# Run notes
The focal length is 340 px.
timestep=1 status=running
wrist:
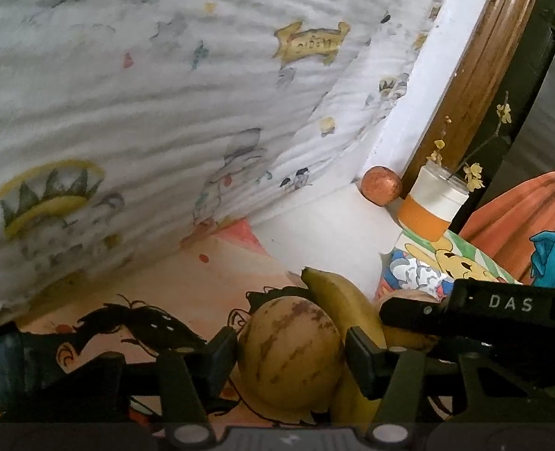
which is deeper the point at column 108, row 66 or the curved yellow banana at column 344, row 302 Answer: curved yellow banana at column 344, row 302
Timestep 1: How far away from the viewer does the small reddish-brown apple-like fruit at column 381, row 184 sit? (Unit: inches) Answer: 19.6
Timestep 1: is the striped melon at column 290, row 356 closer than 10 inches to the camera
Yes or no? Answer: yes
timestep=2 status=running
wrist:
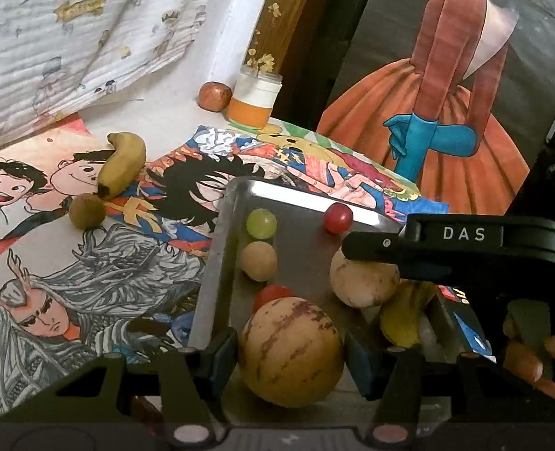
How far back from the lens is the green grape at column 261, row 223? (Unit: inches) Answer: 11.1
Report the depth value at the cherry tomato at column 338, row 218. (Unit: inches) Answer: 13.0
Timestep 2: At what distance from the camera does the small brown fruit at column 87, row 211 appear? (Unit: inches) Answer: 8.5
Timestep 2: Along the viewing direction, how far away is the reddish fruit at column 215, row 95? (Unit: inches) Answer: 23.8
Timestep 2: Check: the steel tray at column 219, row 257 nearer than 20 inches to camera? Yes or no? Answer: yes
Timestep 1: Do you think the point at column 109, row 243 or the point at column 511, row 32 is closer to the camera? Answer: point at column 109, row 243
